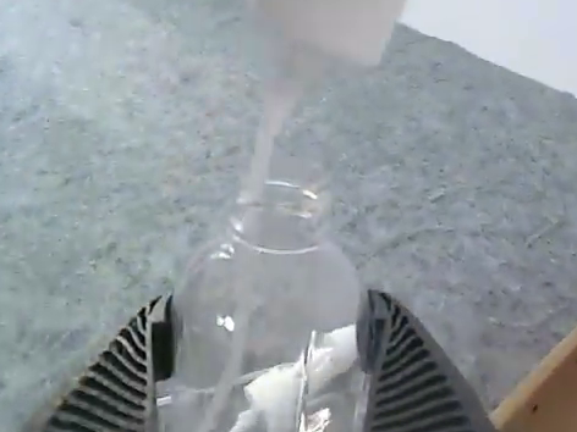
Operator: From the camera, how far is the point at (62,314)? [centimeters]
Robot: Approximately 28.7 centimeters.
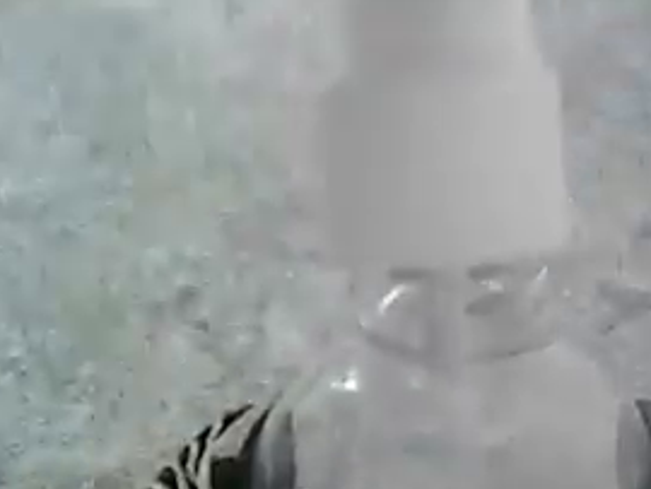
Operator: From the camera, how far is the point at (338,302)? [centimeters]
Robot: Approximately 27.1 centimeters.
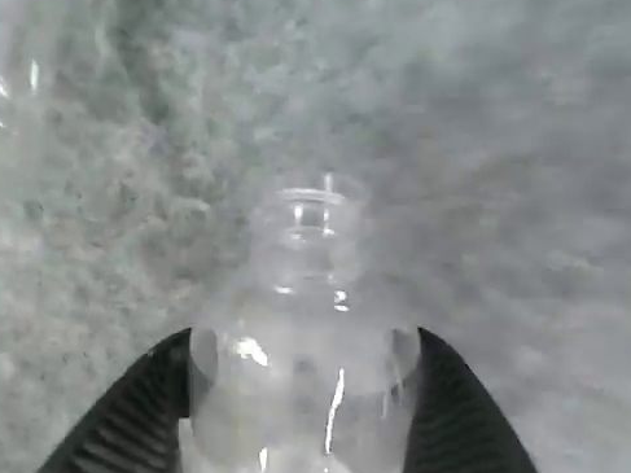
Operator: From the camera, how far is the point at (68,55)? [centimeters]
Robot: Approximately 11.7 centimeters.
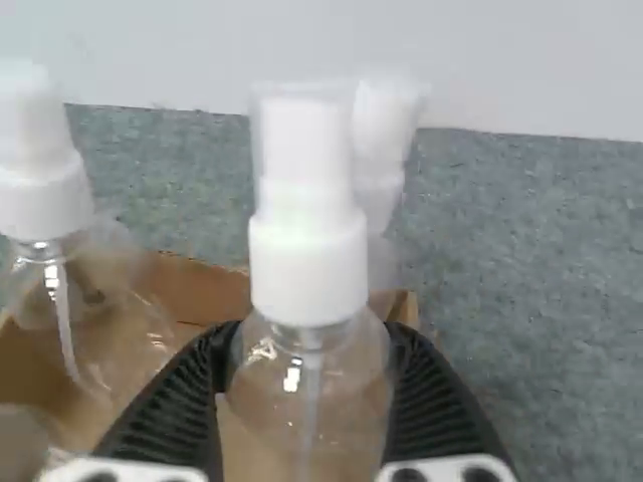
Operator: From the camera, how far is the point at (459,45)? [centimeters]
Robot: Approximately 38.0 centimeters.
